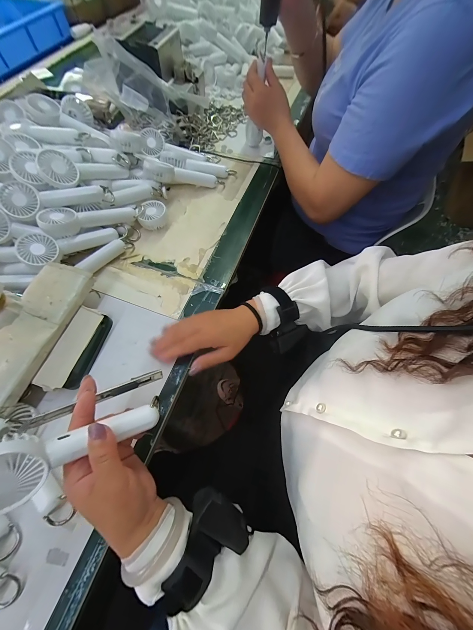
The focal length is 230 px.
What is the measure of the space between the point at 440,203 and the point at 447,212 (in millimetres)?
71

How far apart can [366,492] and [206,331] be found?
0.777ft

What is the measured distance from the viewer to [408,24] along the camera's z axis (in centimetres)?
29.4

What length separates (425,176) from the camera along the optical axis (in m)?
0.433

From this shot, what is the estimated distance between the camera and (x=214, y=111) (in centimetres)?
64.2

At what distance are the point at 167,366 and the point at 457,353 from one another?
0.320 metres

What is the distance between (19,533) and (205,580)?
0.741 feet

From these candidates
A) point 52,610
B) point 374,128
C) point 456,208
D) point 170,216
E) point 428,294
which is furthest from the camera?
point 456,208

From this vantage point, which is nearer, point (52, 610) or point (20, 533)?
point (52, 610)

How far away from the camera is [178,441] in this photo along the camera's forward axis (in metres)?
0.903

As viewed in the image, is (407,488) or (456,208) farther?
(456,208)

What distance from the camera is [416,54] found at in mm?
293

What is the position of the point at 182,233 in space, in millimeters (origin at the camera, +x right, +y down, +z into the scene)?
(-109, -163, 466)

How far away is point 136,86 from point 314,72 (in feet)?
1.366

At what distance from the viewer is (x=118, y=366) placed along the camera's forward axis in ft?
1.155

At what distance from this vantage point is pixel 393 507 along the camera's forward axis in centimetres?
16.3

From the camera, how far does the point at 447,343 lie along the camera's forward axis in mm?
189

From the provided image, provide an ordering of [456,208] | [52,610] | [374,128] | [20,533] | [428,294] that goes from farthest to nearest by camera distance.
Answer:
[456,208], [374,128], [20,533], [52,610], [428,294]

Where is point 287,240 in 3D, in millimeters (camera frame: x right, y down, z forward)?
(129, -188, 592)

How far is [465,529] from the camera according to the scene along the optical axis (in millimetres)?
130

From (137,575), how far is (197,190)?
0.599 meters

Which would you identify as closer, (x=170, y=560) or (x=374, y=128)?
(x=170, y=560)

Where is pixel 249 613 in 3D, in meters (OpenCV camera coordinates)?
(0.013, 0.290, 0.226)
